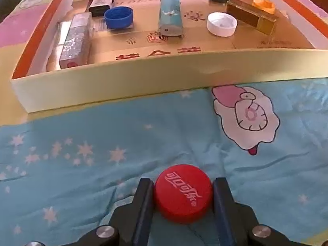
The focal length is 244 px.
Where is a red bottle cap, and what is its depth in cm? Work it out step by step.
Pixel: (183, 193)
Edges: (183, 164), (183, 224)
Span in pixels = 224 − 164 = 60 px
True span ≈ 3.0 cm
Distance from the camera = focal length × true span ÷ span in pixels = 244 × 3.0 ÷ 60 = 12.2 cm
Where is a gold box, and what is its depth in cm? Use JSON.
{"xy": [252, 16], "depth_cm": 24.3}
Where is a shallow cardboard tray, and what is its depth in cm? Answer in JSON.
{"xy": [187, 78], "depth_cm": 17.2}
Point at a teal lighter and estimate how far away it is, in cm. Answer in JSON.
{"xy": [171, 15], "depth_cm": 22.8}
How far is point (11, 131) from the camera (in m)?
0.146
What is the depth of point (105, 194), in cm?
12.6
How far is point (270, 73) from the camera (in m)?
0.188
